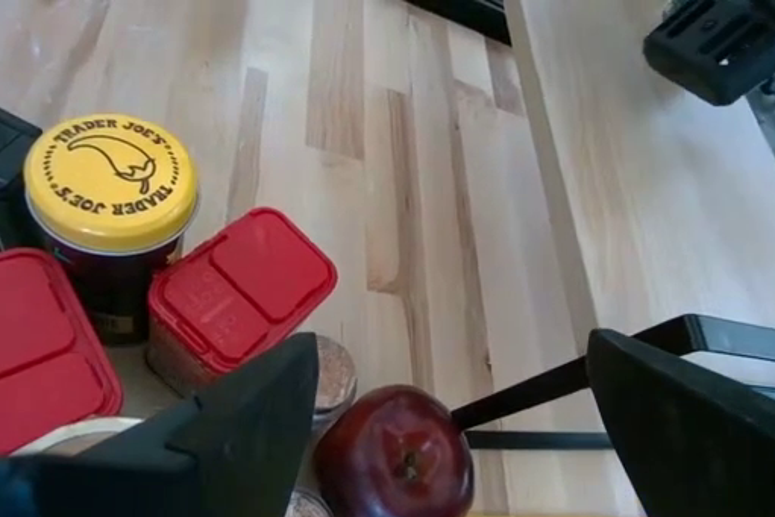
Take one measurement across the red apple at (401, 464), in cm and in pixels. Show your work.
Physical size ≈ 6.2 cm
Opposite edges: (329, 507), (460, 431)
Size in the image = √((460 − 329)² + (507 − 431)²) = 151 px
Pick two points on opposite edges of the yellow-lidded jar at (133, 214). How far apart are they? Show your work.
Physical size ≈ 4.8 cm
Opposite edges: (55, 254), (197, 183)
Size in the image = √((197 − 55)² + (254 − 183)²) = 159 px
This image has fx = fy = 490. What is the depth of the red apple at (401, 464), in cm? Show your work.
Distance from the camera = focal length × physical size ÷ size in the image = 490 × 6.2 ÷ 151 = 20.1 cm
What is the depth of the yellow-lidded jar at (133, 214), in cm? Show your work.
Distance from the camera = focal length × physical size ÷ size in the image = 490 × 4.8 ÷ 159 = 14.8 cm
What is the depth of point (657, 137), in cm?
24.9
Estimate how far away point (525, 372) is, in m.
0.33
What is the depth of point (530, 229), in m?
0.40
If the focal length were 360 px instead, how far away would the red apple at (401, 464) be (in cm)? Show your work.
Distance from the camera = focal length × physical size ÷ size in the image = 360 × 6.2 ÷ 151 = 14.8 cm
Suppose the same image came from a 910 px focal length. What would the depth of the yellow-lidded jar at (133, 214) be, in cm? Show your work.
Distance from the camera = focal length × physical size ÷ size in the image = 910 × 4.8 ÷ 159 = 27.5 cm
